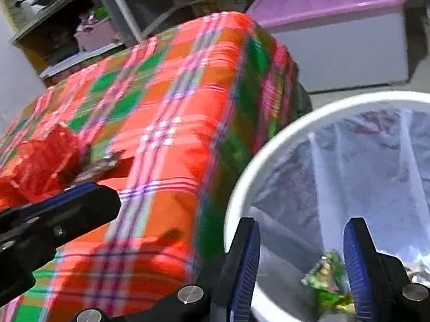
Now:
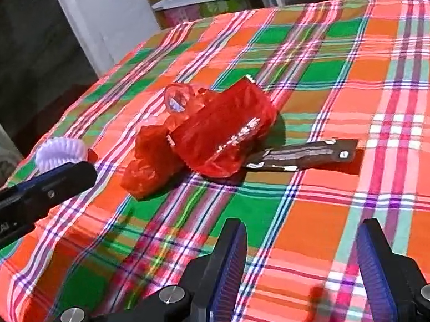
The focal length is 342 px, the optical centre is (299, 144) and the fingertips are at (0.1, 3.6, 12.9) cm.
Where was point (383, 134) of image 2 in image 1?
[149, 140]
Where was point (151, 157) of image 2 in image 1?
[8, 201]
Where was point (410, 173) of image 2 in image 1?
[159, 164]
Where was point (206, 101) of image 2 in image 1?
[35, 150]
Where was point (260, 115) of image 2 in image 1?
[73, 150]
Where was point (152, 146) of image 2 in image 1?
[5, 191]
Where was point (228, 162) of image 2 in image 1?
[54, 190]
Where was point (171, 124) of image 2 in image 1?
[14, 172]
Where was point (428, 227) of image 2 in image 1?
[163, 203]
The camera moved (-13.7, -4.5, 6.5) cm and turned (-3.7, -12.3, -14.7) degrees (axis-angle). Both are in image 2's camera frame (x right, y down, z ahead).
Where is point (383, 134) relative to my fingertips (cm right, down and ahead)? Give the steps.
Same point in image 1: (149, 140)
Lens distortion: too large to triangulate
Estimated depth: about 27.0 cm
Right of the camera: about 6.8 cm
Down from the camera: about -0.8 cm
From the fingertips = (right, down, depth) - fingertips = (6.8, -0.8, 27.0) - (0.1, 3.6, 12.9) = (6.7, -4.4, 14.1) cm
Would closing now pinch that exact spot? no
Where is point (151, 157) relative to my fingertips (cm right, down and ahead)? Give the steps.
Same point in image 1: (8, 201)
Lens distortion: too large to triangulate
Estimated depth: about 26.9 cm
Right of the camera: about -12.5 cm
Down from the camera: about 1.1 cm
From the fingertips = (right, down, depth) - fingertips = (-12.5, 1.1, 26.9) - (0.1, 3.6, 12.9) = (-12.6, -2.5, 14.0) cm
Would closing now pinch that exact spot? no
